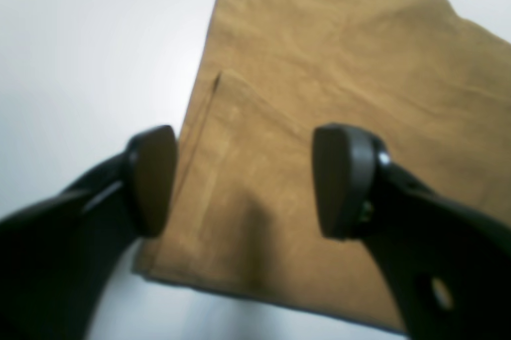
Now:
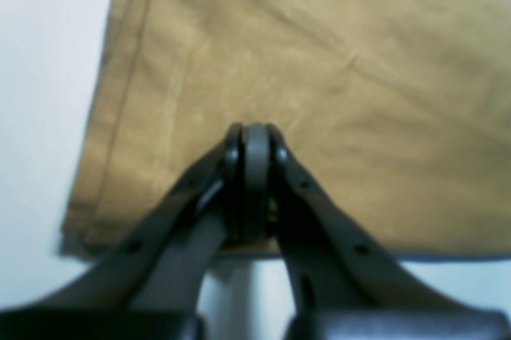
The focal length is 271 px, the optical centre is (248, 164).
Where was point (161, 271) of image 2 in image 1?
on the gripper
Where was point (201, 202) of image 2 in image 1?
on the gripper
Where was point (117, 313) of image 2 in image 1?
on the gripper
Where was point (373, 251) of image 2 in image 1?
on the gripper
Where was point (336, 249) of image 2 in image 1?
on the gripper
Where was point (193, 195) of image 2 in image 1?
on the gripper
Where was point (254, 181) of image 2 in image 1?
moved
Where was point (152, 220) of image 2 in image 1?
on the gripper
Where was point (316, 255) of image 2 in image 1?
on the gripper
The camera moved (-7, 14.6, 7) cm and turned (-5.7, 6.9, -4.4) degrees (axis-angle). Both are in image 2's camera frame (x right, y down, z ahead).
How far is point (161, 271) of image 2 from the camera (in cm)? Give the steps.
Same point in image 1: it moves with the camera, so can't triangulate
Estimated depth ≈ 6.1 cm
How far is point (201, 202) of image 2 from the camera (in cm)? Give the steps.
Same point in image 1: it moves with the camera, so can't triangulate
Estimated depth ≈ 8.1 cm
